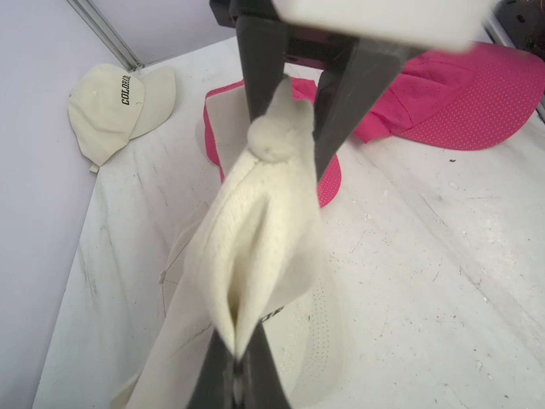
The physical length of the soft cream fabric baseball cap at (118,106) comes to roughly 24.5 centimeters.
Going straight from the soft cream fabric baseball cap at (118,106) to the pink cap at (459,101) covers 57.8 centimeters.
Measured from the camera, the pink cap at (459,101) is 33.9 centimeters away.
